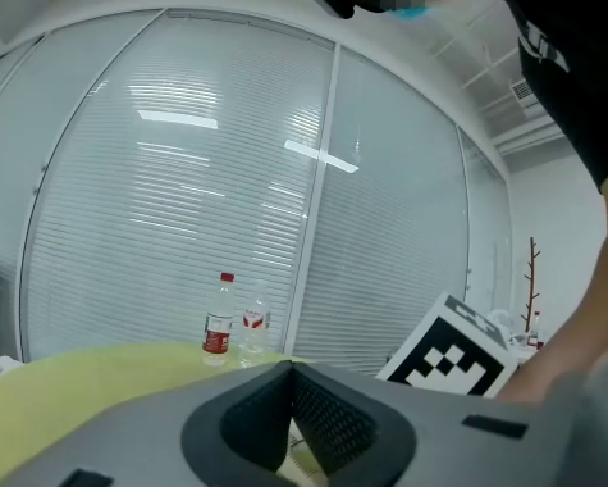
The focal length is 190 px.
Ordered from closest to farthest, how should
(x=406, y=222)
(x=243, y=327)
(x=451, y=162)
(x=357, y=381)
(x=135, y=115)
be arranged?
(x=357, y=381)
(x=243, y=327)
(x=135, y=115)
(x=406, y=222)
(x=451, y=162)

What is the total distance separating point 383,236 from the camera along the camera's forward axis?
814 millimetres

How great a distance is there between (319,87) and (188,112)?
0.617 meters

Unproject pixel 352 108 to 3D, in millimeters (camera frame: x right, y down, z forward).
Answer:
(250, -687, 883)

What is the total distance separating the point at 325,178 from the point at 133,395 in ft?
2.760

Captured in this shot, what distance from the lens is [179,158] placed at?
0.590 m

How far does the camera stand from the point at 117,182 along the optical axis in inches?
19.71

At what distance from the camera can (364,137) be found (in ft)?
2.850

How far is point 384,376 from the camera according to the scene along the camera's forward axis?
0.101 metres

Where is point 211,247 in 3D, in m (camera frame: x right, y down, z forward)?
(-0.302, 0.010, 0.594)

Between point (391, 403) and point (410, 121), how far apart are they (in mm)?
1429

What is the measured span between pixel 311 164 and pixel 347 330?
2.178 ft

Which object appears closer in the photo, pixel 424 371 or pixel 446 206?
pixel 424 371

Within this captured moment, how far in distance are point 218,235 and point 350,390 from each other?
62.7cm

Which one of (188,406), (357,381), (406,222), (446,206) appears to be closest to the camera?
(188,406)

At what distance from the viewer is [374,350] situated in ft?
2.382

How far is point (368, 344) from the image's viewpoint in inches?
28.32

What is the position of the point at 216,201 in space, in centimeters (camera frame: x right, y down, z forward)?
(-29.3, -14.6, 61.7)

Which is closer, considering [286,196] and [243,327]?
[243,327]

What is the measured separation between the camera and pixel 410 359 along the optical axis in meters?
0.098

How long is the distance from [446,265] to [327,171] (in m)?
0.829

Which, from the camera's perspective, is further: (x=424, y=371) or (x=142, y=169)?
(x=142, y=169)

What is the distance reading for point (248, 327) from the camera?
0.428m
